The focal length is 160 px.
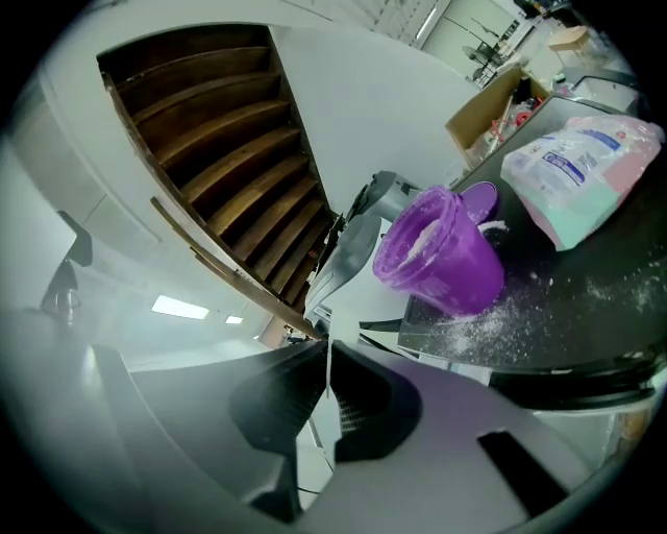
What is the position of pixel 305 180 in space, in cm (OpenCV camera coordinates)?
(-29.8, -90.7, 156.4)

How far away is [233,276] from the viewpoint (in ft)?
4.828

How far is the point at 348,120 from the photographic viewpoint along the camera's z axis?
1061mm

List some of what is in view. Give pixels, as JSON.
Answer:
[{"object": "tub", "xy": [442, 256]}]

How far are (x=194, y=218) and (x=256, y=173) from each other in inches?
25.12

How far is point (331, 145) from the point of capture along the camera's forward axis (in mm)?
1291

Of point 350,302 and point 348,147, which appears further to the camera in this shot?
point 348,147

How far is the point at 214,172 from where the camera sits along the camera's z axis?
2.550ft

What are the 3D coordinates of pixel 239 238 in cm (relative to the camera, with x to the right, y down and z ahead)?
(-76.5, -21.6, 115.5)

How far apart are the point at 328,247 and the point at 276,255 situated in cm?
90.3

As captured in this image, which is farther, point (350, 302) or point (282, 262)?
point (282, 262)

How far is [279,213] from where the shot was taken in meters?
1.349

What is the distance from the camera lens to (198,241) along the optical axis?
1.062 meters

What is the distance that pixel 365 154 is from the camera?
1.271m

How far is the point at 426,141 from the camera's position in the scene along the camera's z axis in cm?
98.1

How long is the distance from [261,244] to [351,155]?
1178 mm

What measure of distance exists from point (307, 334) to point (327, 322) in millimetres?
881

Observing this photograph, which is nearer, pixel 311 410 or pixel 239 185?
pixel 311 410
